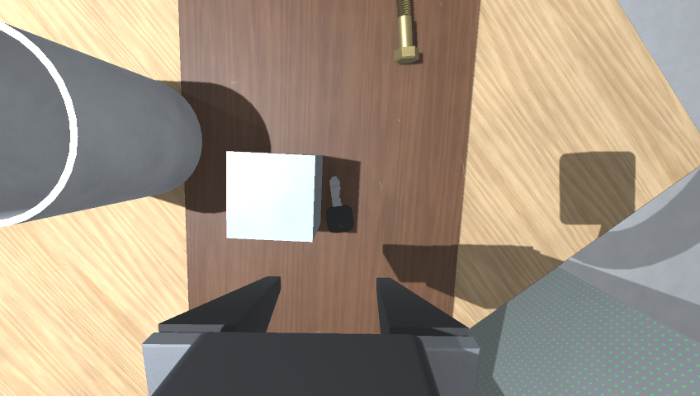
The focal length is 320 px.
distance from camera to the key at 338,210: 0.25 m.
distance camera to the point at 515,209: 0.25 m.
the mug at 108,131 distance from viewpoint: 0.15 m.
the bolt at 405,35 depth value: 0.22 m.
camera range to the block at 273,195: 0.19 m.
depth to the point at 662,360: 0.48 m.
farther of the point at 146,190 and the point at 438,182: The point at 438,182.
